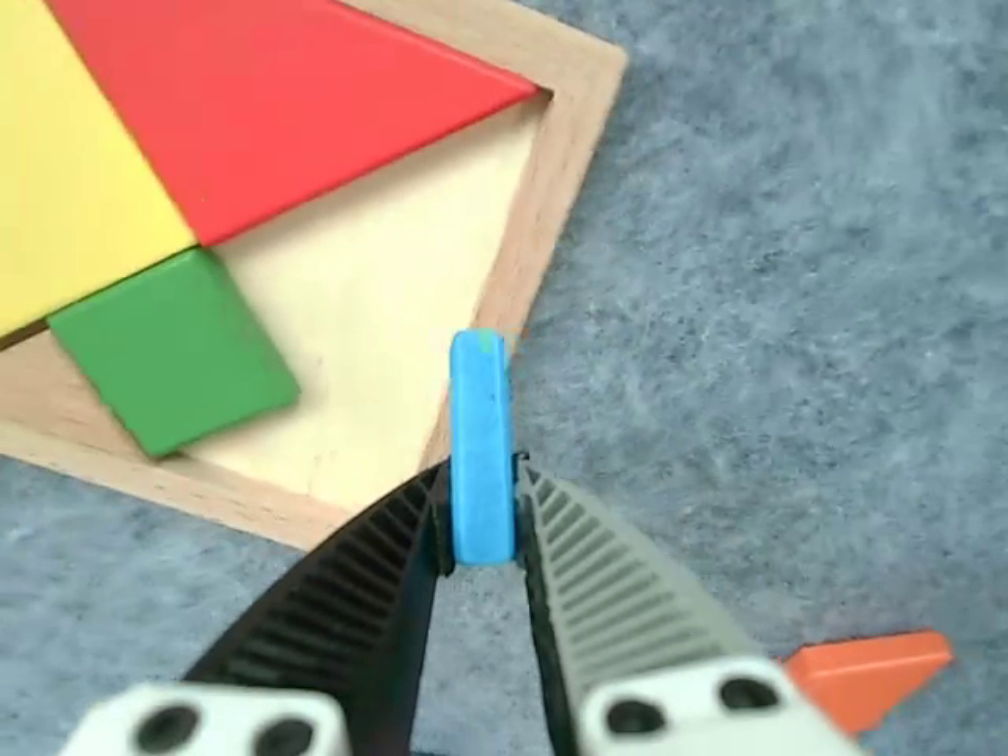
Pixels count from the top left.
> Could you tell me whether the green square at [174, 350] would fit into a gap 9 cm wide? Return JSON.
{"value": true}
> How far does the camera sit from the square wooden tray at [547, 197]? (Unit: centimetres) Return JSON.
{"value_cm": 13.0}
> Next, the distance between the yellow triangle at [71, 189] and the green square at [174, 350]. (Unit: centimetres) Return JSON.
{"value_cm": 3.4}
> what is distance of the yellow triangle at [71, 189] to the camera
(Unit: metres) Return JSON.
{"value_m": 0.132}
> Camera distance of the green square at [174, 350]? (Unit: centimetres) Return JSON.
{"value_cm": 14.2}
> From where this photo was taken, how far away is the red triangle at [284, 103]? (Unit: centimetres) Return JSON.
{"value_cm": 12.4}
